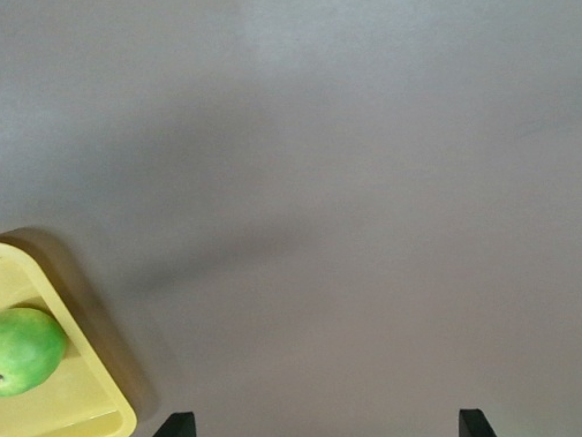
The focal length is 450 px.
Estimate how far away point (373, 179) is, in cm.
46.3
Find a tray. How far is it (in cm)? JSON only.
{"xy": [97, 422], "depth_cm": 52.4}
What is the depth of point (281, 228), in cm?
47.0
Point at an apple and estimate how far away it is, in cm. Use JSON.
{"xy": [23, 349], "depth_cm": 41.5}
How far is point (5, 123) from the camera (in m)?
0.390
